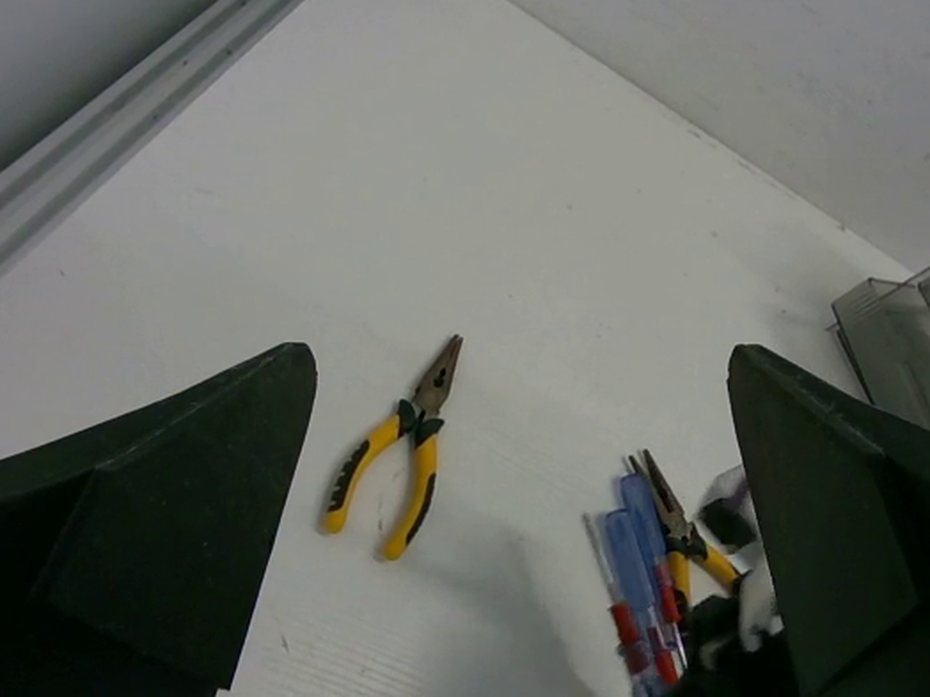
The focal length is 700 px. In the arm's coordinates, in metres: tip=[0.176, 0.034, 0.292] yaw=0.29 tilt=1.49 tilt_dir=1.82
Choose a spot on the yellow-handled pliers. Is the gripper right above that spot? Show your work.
Yellow-handled pliers: at (414, 421)
Where the gripper would land: (288, 595)
Gap right in the image ≈ 0.057 m
Gap up in the image ≈ 0.109 m
Image right, in the arm's axes = (cos(yaw), sin(yaw)) = (cos(0.29), sin(0.29)) = (0.958, 0.286)
Image up, in the arm's axes = (-sin(yaw), cos(yaw)) = (-0.286, 0.958)
Move = gap right × image right + gap up × image up = 0.057 × (0.958, 0.286) + 0.109 × (-0.286, 0.958) = (0.023, 0.121) m
Goal = tip + move = (0.176, 0.034) + (0.023, 0.121) = (0.199, 0.155) m
Length of the move = √(0.023² + 0.121²) = 0.123 m
Lined up (within 0.02 m)? 0.123 ≥ 0.02, so no
